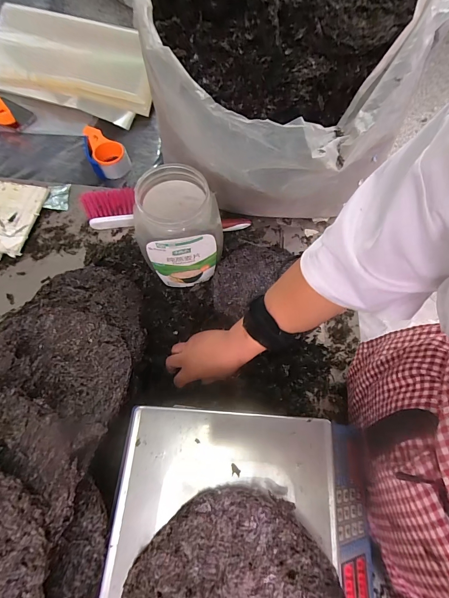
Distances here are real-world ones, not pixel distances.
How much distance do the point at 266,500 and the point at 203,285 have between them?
0.390 meters

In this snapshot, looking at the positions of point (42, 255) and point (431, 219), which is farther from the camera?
point (42, 255)

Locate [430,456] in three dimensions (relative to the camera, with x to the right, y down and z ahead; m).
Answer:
(0.185, 0.140, 0.273)

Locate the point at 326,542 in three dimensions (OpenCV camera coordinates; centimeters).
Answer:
(10.1, 24.1, 30.7)

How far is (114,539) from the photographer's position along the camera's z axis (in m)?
0.315

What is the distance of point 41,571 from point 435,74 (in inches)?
118.40

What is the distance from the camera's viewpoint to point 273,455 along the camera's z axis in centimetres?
34.7

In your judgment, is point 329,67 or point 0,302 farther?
point 0,302

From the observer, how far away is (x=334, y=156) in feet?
1.578

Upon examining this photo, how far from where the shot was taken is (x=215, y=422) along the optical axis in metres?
0.357

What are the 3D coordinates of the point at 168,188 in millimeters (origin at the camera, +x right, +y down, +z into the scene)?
(-95, -190, 526)

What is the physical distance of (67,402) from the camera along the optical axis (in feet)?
1.225

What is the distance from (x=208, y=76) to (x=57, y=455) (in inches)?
25.97

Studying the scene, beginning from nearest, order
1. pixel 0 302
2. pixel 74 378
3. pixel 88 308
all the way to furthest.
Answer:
pixel 74 378
pixel 88 308
pixel 0 302

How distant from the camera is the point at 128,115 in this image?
91.8cm

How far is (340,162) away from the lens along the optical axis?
48.7 centimetres

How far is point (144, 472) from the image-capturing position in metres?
0.337

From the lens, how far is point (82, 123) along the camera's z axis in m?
0.911

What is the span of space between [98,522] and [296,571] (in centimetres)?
20.7

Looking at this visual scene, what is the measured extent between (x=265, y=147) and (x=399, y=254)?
281 mm

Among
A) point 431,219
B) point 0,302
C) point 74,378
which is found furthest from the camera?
point 0,302

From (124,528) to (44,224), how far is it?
614mm
